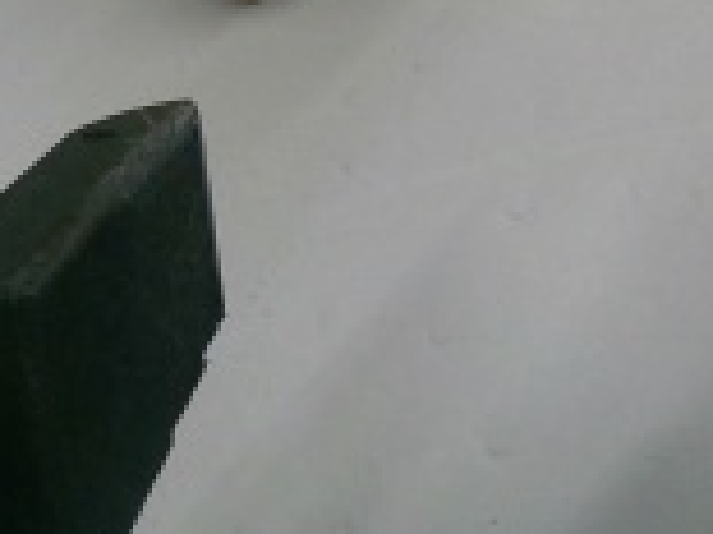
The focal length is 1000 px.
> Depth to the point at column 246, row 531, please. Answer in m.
It's 0.147 m away.
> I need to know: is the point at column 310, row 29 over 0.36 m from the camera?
no
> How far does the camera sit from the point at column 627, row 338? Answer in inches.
About 5.4 in from the camera.
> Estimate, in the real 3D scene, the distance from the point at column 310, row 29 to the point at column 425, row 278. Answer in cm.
That's roughly 7.6 cm.
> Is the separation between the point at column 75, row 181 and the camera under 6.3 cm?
no
